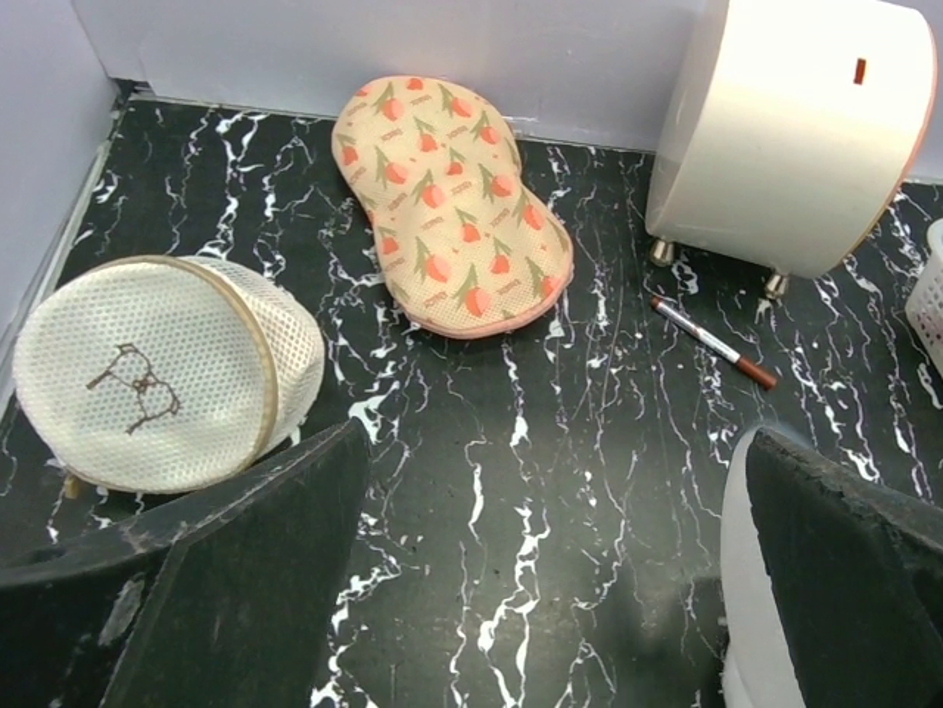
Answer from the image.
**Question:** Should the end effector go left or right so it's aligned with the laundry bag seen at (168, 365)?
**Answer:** left

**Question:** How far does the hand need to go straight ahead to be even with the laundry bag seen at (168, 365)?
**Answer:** 17.9 centimeters

